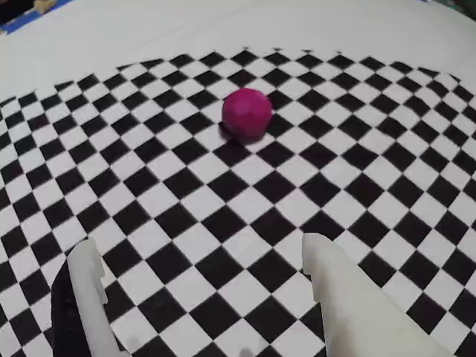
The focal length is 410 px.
Am I right that the faceted magenta-pink ball at (247,107) is wider than 75 millimeters? Answer yes or no.
No
